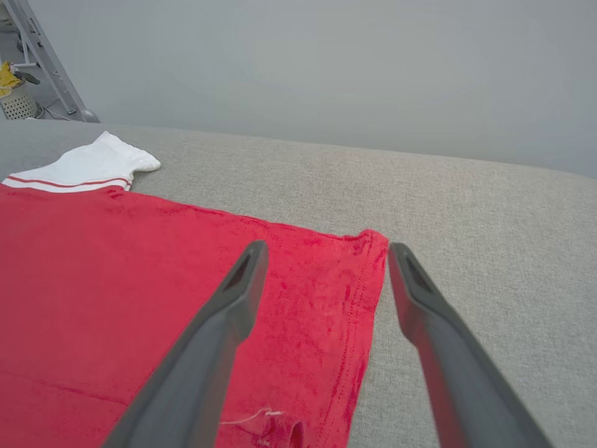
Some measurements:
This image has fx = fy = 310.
### Please compare the surface at <110, 321> and the surface at <560, 422> and say which is nearer to the camera.
The surface at <560, 422>.

### Guess how far the surface at <255, 261> is from the lens.
About 9.6 centimeters.

### Which is nearest the camera out of the surface at <170, 179> and the surface at <166, 332>?
The surface at <166, 332>.

### How do the surface at <461, 40> and the surface at <472, 249> compare, which is closer to the camera?
The surface at <472, 249>.

### How far off is the surface at <166, 332> from the surface at <461, 40>?
About 53.4 centimeters.

### I need the actual distance from the surface at <472, 249> to the surface at <170, 179>, not the on-screen one.
About 32.3 centimeters.

